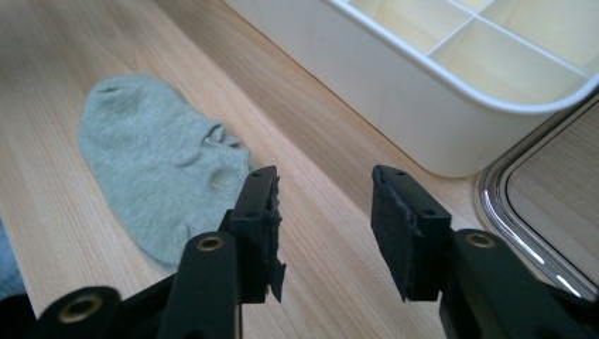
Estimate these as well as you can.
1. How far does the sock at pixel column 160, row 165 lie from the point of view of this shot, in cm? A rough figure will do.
about 20 cm
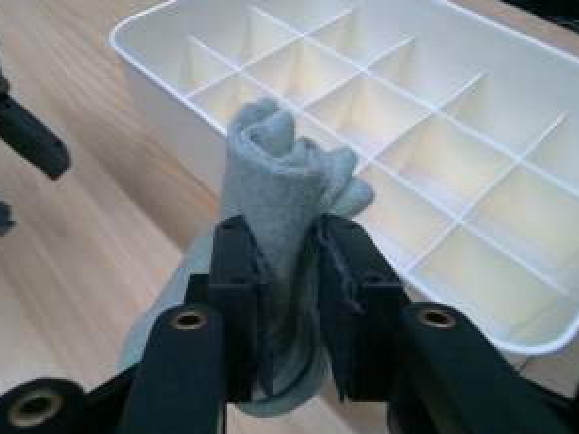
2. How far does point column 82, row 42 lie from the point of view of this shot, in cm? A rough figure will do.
about 38 cm
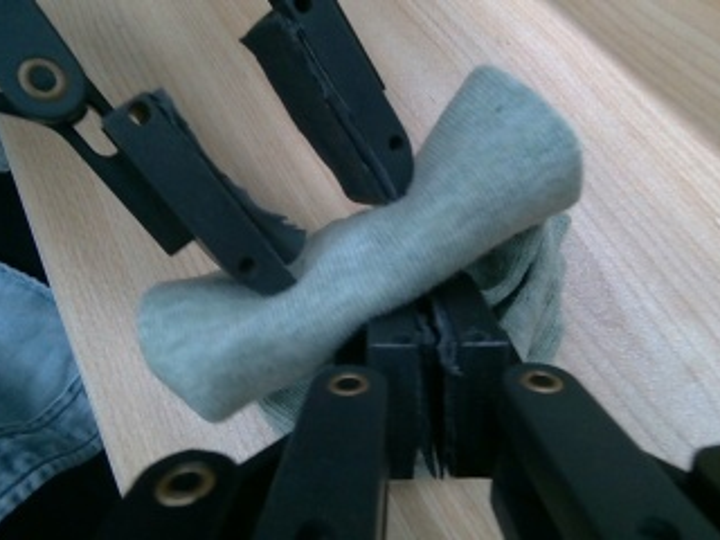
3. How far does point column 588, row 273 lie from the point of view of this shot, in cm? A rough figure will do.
about 12 cm
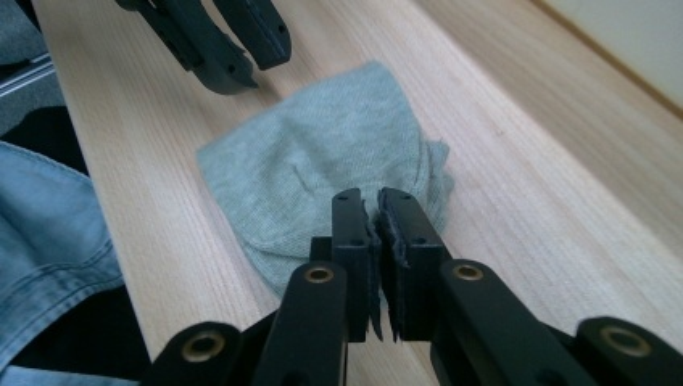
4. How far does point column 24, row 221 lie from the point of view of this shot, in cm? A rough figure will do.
about 25 cm
